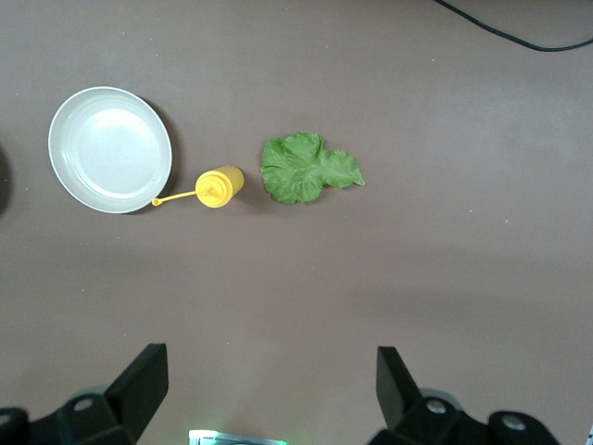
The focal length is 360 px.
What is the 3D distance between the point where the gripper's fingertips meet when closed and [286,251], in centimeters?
46.1

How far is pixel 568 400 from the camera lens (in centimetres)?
67.5

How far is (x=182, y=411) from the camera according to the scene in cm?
69.5

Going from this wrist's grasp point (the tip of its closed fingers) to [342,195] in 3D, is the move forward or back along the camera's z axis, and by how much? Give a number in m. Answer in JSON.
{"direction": "forward", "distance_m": 0.439}

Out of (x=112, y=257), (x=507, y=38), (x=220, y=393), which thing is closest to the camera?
(x=507, y=38)

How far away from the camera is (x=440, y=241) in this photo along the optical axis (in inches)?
24.24

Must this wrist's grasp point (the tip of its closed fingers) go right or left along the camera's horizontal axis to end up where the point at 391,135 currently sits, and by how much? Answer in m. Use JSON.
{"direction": "right", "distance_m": 0.161}

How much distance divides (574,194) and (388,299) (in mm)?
357

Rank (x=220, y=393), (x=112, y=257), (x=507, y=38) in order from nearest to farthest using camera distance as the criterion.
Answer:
1. (x=507, y=38)
2. (x=112, y=257)
3. (x=220, y=393)

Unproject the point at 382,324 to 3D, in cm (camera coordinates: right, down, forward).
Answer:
(15.1, 18.3, 64.9)

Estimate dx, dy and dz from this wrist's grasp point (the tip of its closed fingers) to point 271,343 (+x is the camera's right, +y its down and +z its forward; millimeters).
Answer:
(-39, 161, 498)

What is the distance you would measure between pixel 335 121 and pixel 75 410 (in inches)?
21.18

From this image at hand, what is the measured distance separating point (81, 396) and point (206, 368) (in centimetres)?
61.5

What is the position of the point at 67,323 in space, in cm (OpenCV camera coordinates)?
(-43.1, 18.4, 66.1)

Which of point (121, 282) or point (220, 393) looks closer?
point (121, 282)

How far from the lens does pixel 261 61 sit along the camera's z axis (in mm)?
561

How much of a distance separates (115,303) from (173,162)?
284mm

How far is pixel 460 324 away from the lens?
0.647m

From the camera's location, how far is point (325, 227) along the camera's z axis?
615 mm

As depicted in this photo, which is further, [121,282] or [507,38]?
[121,282]

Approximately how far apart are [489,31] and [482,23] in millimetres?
16

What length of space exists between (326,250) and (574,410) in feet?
1.870

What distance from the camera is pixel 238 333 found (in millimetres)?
658

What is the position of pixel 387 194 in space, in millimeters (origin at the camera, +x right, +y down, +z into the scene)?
(149, -50, 601)

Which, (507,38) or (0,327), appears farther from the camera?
(0,327)

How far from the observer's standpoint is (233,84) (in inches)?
22.40

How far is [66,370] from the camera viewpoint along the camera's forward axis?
0.681m
